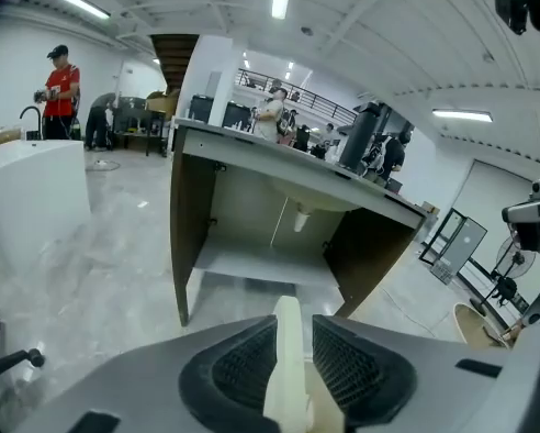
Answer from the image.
Q1. What's the camera depth reading for the spot at pixel column 217, row 168 (inches)?
A1. 29.1 inches

Q2. Find the distance between the spot at pixel column 236, row 261 and the camera. (Unit: inches)
A2. 30.6 inches

Q3. Depth-wise, the spot at pixel column 277, row 262 or the spot at pixel column 405, row 280: which comes first?
A3. The spot at pixel column 277, row 262

Q4. In three-dimensional space, how far apart are the spot at pixel column 236, row 261 and the spot at pixel column 405, row 280 (inches)?
A4. 73.1 inches

Q5. The spot at pixel column 157, row 159 — depth (inches)?
A5. 113.1 inches

Q6. Please tell me whether the spot at pixel column 400, row 299 or the spot at pixel column 155, row 206 is farther from the camera.
A6. The spot at pixel column 155, row 206

